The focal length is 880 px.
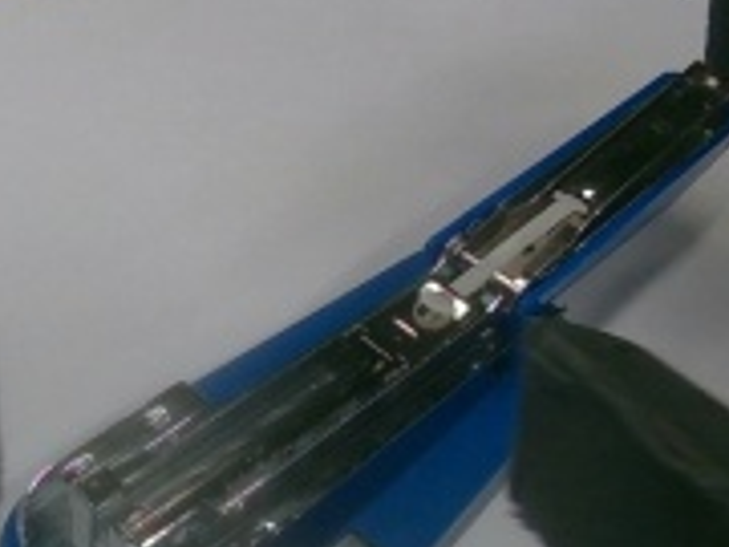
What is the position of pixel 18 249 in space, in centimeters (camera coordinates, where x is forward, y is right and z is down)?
(20.7, -8.5, -0.6)

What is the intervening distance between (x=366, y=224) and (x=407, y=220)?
0.48 inches

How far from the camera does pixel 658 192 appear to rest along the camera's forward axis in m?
0.223

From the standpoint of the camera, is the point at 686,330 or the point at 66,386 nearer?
the point at 66,386

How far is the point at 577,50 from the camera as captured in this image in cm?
34.2

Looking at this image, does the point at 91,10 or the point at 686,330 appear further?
the point at 91,10

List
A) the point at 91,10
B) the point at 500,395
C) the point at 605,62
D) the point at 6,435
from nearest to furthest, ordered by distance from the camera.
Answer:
the point at 6,435, the point at 500,395, the point at 91,10, the point at 605,62

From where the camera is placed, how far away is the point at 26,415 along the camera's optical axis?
172 millimetres

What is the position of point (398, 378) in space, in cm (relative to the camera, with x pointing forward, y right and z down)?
(16.3, 0.6, 1.9)

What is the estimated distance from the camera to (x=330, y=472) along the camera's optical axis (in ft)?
0.494

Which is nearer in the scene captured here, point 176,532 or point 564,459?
point 564,459

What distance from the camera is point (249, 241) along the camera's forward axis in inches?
8.99

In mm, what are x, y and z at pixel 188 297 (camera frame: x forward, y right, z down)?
(209, -42, 6)

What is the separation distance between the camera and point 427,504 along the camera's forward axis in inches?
6.64

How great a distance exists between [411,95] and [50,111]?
4.58 inches

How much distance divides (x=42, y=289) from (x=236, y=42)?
13.7cm

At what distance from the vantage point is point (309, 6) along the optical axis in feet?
1.092

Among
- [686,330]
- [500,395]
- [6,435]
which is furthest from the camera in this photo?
[686,330]

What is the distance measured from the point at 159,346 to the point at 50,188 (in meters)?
0.063

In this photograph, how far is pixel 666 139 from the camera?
0.763 ft

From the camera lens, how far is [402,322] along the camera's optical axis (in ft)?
0.566

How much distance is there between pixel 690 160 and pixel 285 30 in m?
0.145

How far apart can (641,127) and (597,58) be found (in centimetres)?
11.6
